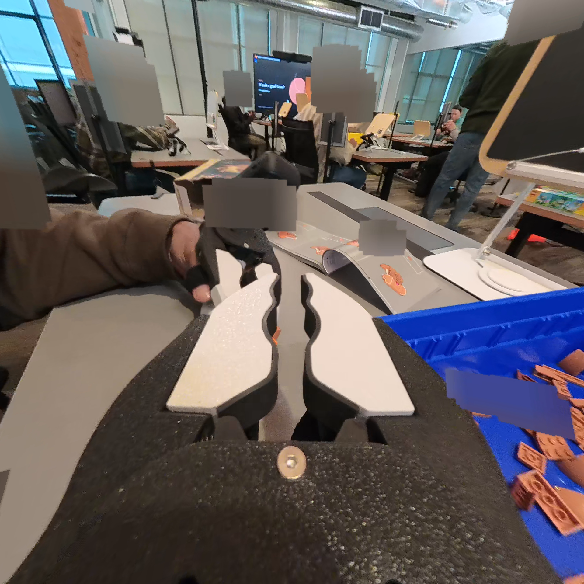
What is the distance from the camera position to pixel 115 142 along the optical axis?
4.453ft

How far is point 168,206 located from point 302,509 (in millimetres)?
708

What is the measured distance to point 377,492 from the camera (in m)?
0.046

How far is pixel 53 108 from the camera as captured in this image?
1.956m

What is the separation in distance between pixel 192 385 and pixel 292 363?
0.201m

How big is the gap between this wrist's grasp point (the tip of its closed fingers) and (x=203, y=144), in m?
2.595

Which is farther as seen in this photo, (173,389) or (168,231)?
(168,231)

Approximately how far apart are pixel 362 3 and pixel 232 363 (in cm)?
778.6

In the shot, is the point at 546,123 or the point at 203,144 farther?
the point at 203,144

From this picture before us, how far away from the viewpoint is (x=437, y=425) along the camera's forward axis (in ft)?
0.200

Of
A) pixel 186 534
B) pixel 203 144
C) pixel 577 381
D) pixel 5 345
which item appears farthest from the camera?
pixel 203 144

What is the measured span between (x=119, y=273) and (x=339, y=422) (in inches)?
14.23

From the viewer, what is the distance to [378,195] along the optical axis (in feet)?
12.542

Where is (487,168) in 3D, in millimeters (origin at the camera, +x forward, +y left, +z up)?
(429, -342, 217)

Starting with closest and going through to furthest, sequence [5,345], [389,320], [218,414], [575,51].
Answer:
[218,414], [389,320], [575,51], [5,345]

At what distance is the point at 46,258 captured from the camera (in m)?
0.299

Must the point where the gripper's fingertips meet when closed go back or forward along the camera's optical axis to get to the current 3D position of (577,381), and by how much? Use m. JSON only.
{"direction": "forward", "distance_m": 0.109}

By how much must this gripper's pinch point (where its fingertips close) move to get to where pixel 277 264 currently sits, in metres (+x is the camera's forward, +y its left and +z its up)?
(0.146, 0.017, 0.024)

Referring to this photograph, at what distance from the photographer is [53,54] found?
372.1cm

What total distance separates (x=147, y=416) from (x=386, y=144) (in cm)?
507.8

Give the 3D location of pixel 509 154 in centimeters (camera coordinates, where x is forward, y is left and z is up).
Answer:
(39.8, -35.4, 22.4)

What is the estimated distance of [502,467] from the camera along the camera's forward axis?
0.190m

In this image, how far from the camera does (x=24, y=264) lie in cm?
29.4

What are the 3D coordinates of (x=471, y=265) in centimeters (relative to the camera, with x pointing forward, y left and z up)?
(44.3, -32.6, 4.7)

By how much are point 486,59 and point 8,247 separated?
108.06 inches

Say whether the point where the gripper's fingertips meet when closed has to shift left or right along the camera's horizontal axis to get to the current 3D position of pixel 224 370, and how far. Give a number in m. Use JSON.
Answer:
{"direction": "left", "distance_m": 0.020}

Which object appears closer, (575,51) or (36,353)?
(36,353)
